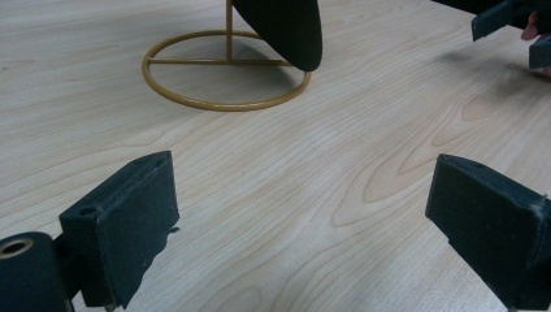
### From the camera, how far is pixel x=90, y=213?
6.0 cm

### From this vantage point, how far off is pixel x=286, y=169?
18.2 cm

### Range to pixel x=356, y=208?
16.5 cm

### Does pixel x=207, y=189 fall at a range of less than 7 cm from the camera?
No

### Pixel x=120, y=281 or pixel x=333, y=113: which one is nearer the camera?
Pixel x=120, y=281

### What's the camera's distance to pixel x=239, y=25?
35.8 cm

### how far is pixel x=333, y=113 from pixel x=239, y=25 in real life
20.3 cm

### Please determine how far apart pixel x=356, y=208 and pixel x=286, y=169 are.
4.9 cm

